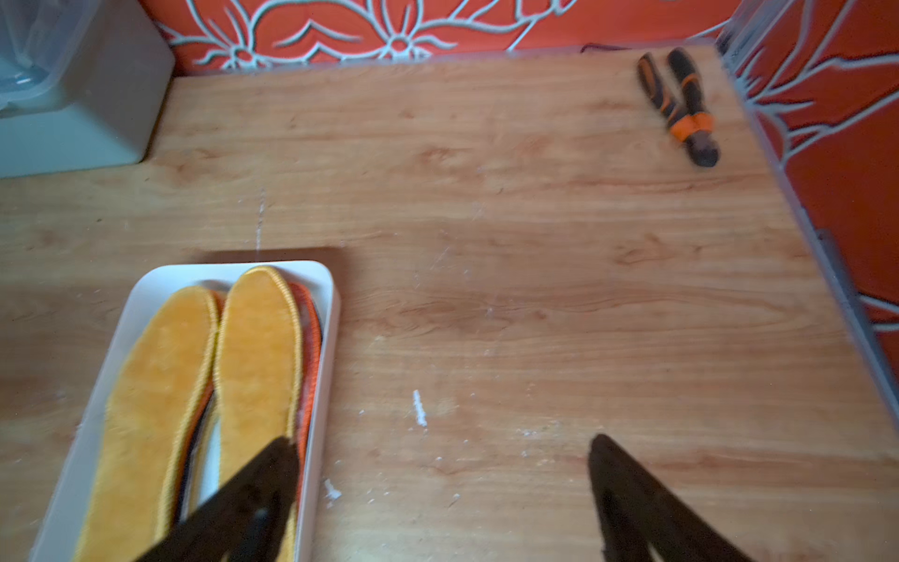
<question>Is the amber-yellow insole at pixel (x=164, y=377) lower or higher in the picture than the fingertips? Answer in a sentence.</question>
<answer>In the picture, the amber-yellow insole at pixel (x=164, y=377) appears higher than the fingertips.</answer>
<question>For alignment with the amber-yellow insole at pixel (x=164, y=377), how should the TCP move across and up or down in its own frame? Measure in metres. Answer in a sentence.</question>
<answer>To center the amber-yellow insole at pixel (x=164, y=377) on the tool axis, the gripper moves 0.23 m left and 0.10 m down.</answer>
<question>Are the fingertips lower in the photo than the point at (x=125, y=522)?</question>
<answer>No.</answer>
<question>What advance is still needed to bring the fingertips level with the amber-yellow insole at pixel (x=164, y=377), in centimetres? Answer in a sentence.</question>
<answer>The along-axis distance from the fingertips to the amber-yellow insole at pixel (x=164, y=377) works out to 13 cm.</answer>
